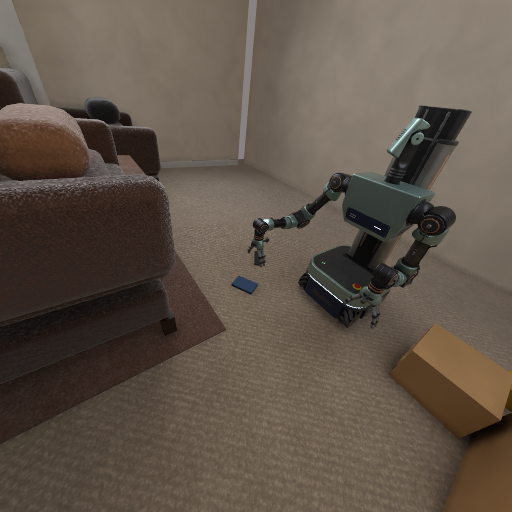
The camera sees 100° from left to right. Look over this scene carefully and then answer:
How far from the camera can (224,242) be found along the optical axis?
180.9 cm

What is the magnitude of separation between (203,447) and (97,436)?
37.0 centimetres

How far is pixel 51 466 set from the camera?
2.196ft

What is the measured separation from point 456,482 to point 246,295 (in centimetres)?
111.6

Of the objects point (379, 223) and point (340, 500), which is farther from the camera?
point (379, 223)

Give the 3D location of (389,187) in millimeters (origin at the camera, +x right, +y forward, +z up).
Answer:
(581, 923, 298)

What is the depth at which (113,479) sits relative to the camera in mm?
663

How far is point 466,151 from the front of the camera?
1.689 meters

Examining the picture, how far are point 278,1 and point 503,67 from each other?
104.74 inches

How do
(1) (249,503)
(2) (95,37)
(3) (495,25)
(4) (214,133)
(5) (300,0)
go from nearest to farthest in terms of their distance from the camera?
(1) (249,503), (3) (495,25), (2) (95,37), (5) (300,0), (4) (214,133)

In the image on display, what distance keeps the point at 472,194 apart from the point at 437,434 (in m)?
1.813

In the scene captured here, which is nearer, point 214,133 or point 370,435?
point 370,435

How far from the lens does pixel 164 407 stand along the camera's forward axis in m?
0.828

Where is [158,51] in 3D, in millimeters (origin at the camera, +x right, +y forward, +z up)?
(-1171, 2546, 2456)

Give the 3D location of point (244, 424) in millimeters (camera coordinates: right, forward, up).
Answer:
(-44, 816, -649)

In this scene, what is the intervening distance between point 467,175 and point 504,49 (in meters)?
0.793

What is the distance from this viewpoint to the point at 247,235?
1.949 metres

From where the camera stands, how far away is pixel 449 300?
156.0cm

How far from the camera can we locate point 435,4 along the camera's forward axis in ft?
5.311

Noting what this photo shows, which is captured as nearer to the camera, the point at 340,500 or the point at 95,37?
the point at 340,500

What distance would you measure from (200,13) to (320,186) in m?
2.552

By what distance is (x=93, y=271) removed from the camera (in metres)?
0.566

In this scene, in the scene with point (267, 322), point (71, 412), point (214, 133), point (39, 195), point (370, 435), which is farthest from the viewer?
point (214, 133)
